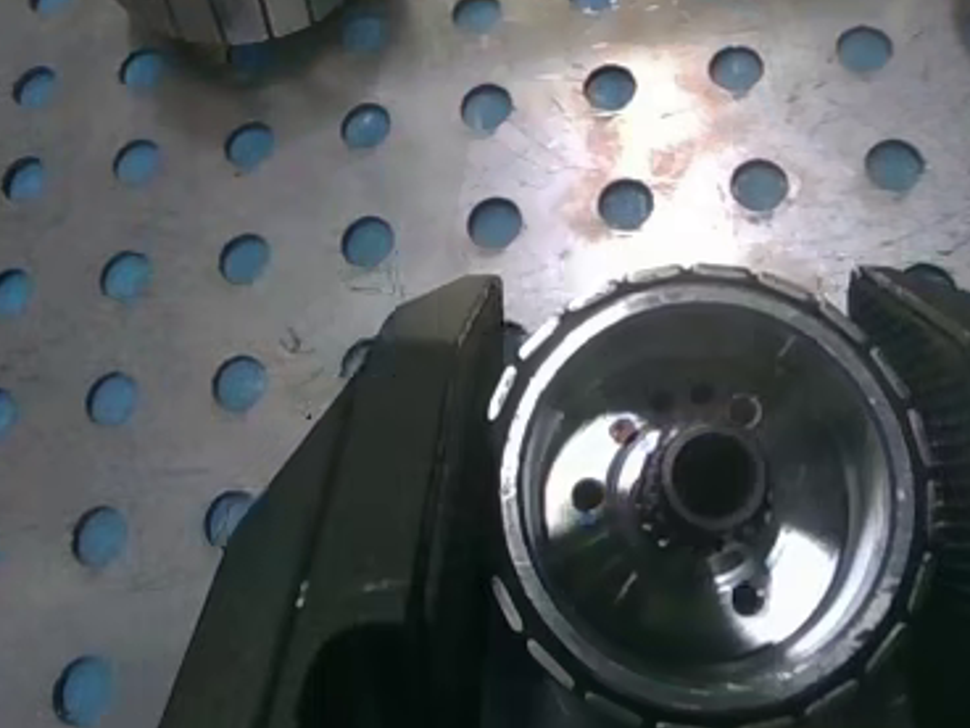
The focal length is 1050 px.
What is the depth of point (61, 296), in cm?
12.8
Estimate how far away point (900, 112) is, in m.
0.123
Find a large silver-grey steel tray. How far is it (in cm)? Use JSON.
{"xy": [591, 101], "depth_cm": 13.0}
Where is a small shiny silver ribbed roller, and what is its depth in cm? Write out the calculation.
Position in the image: (702, 491)
Opposite edges: (498, 506), (933, 500)
Apparent size = sqrt((933 - 498)**2 + (506 - 500)**2) = 435 px
Real size ~ 3.7 cm
Distance = focal length * real size / apparent size = 1050 * 3.7 / 435 = 8.9 cm
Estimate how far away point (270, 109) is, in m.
0.136
